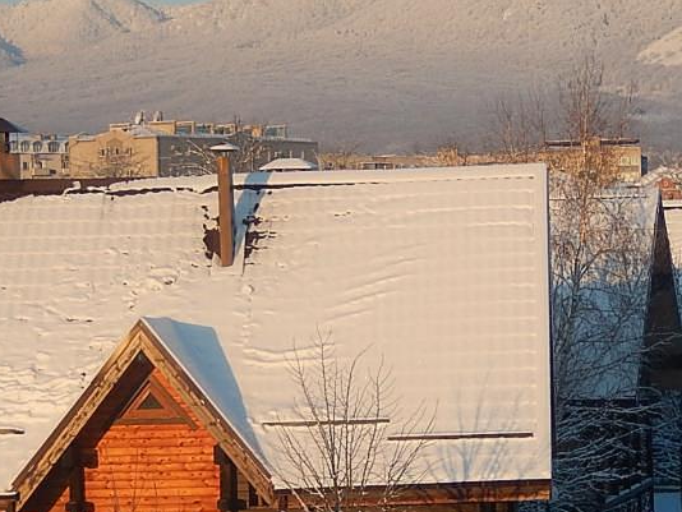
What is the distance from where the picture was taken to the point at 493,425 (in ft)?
65.4

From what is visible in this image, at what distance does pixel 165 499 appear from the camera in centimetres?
2025

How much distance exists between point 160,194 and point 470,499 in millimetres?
7292

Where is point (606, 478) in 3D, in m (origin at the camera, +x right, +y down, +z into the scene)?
(4.99, 4.20, 31.24)

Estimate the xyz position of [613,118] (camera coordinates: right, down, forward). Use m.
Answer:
(8.75, -4.43, 53.09)

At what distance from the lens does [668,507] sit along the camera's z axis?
42.0 meters

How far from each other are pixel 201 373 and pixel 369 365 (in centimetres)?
210

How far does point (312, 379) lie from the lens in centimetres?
2077

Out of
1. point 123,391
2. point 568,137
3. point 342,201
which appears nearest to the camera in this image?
point 123,391

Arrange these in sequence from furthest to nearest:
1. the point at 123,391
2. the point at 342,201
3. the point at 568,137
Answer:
the point at 568,137 > the point at 342,201 > the point at 123,391

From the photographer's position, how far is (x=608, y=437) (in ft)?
110

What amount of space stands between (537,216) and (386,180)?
2.45 meters

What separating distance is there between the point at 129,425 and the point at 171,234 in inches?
154

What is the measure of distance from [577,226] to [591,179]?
4.81ft

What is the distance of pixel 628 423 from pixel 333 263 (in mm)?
13844

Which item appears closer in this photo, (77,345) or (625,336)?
(77,345)

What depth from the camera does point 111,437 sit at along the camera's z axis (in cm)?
2028

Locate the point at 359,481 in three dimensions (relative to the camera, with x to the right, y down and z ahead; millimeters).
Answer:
(214, 2543, 18898)

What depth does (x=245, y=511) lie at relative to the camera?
65.9 feet

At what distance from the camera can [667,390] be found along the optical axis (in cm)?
3988

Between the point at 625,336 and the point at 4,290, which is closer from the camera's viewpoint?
the point at 4,290

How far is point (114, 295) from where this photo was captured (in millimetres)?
22456

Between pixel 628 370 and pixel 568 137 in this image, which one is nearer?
pixel 628 370
